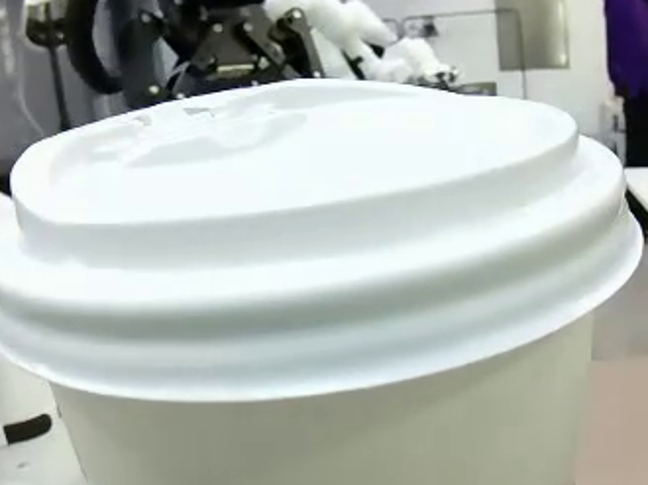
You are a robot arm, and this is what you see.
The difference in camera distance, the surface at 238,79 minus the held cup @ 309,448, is 0.424 metres.
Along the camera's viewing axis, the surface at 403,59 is 2.259 metres out.
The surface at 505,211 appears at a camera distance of 0.067 metres.
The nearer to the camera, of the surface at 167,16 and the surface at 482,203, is the surface at 482,203.
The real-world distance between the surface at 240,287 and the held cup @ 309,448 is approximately 0.017 metres.
